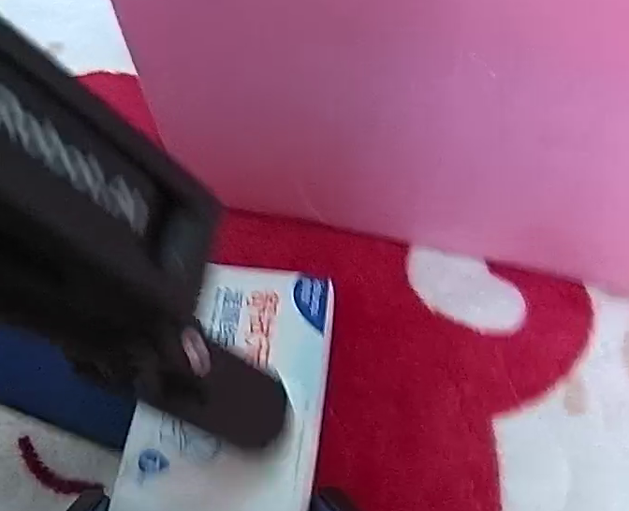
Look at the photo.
distance from camera to the spot at [469, 218]?
=> 0.194 meters
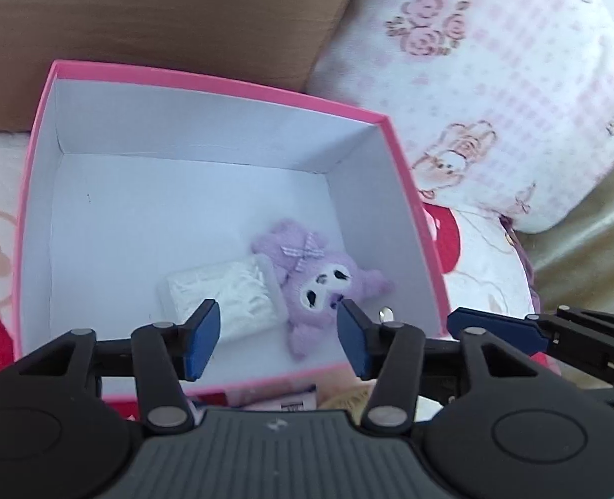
distance from camera to the spot at [580, 129]?
=> 0.429 meters
